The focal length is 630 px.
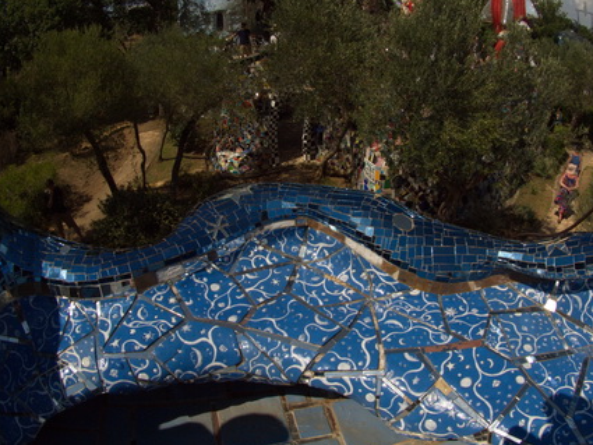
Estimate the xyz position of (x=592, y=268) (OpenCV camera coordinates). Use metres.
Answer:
(1.90, 0.30, 3.94)

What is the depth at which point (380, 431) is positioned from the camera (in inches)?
165

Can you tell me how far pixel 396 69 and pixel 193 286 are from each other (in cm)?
711

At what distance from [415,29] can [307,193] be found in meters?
6.72

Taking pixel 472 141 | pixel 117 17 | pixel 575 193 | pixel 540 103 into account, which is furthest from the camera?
pixel 117 17

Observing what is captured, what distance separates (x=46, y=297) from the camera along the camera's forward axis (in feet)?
13.0

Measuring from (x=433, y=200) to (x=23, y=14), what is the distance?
16.6 metres

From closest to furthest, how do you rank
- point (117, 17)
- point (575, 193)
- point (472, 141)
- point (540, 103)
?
point (472, 141) → point (540, 103) → point (575, 193) → point (117, 17)

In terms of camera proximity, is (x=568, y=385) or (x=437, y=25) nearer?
(x=568, y=385)

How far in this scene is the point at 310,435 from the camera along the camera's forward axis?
4.13 meters

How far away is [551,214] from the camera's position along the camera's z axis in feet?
49.5

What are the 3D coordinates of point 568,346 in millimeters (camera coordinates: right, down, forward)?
(1742, 797, 3945)

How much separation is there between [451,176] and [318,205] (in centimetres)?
693

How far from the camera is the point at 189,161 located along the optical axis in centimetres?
1805

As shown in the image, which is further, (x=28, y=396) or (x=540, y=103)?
(x=540, y=103)

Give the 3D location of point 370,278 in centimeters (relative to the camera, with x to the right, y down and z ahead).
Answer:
(49, 37, 419)

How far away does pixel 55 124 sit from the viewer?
11436 millimetres

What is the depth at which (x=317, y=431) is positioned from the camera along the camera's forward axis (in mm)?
4172

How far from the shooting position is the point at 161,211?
12576mm

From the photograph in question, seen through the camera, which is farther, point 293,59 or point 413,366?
point 293,59

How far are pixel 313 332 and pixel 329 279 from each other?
409mm

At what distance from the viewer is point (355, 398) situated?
379 centimetres

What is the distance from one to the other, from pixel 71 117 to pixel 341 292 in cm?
870
